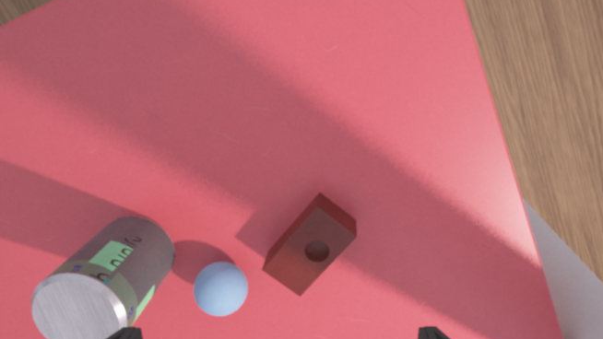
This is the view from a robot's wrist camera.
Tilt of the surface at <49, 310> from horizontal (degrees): 0
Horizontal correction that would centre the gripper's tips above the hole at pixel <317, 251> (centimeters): 12.0
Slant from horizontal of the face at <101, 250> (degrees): 90
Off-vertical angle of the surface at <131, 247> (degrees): 0
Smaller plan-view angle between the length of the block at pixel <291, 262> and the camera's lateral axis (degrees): 52
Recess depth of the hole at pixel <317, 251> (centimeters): 1.0
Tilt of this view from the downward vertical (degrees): 20
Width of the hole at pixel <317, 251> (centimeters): 2.2
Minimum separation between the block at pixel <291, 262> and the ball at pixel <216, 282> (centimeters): 2.5
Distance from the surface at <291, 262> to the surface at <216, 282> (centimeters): 7.0
